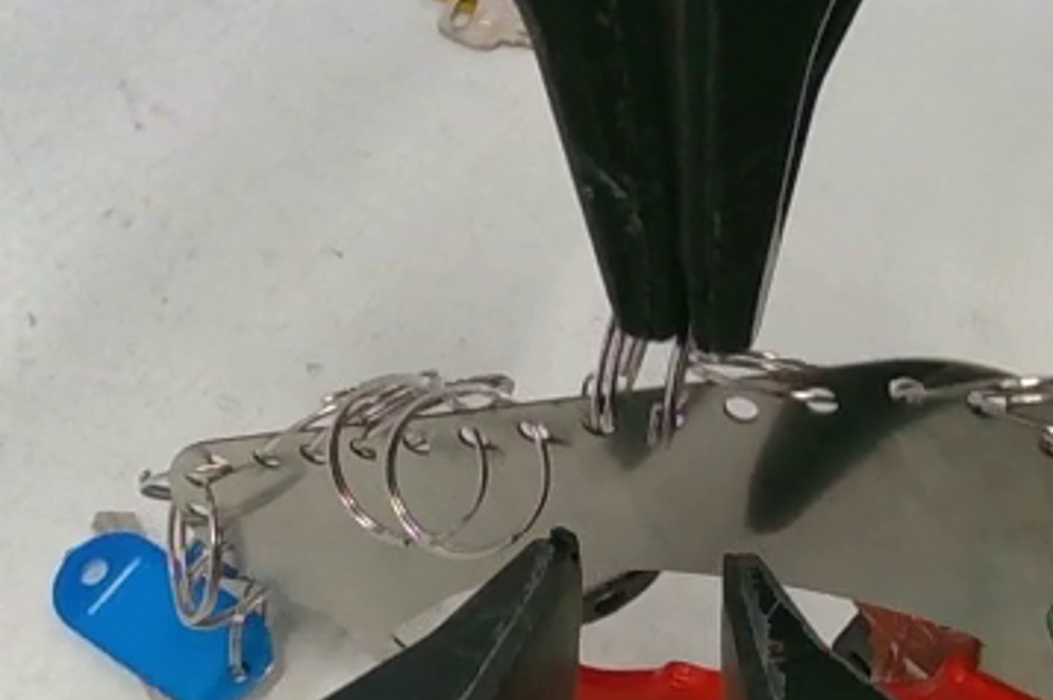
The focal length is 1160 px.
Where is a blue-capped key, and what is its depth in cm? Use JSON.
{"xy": [116, 580], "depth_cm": 22.3}
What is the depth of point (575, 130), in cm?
9.6
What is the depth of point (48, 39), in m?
0.322
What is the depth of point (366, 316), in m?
0.288
